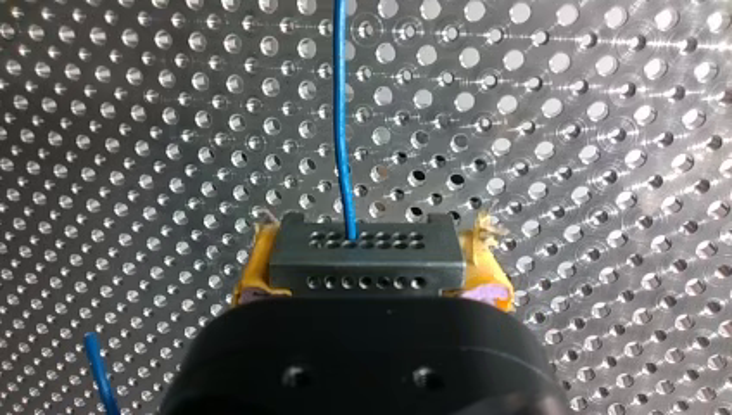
At what distance from the camera does the spot at column 520, row 230 appear (centimetres)? Just the number.
Answer: 26.6
At what distance from the camera does the small grey block connector at column 361, row 248 appear (centimetres)? Just the number.
Answer: 11.7
At what distance from the camera does the spot at column 392, row 197 appear (centimetres)? Just the number.
Answer: 27.7
At what distance from the camera does the spot at column 190, row 147 appear (centimetres)? Just the number.
Answer: 29.7
At what distance from the camera does the spot at column 285, row 376 appear (centimetres)? Just the number.
Answer: 7.4
At what distance from the camera does the spot at column 549, row 135 appear (centimetres)? Just the number.
Answer: 24.8
Tell me the distance between the small grey block connector at column 361, row 248 and the spot at column 166, row 208. In centimetres, please. Just the number.
Answer: 23.2
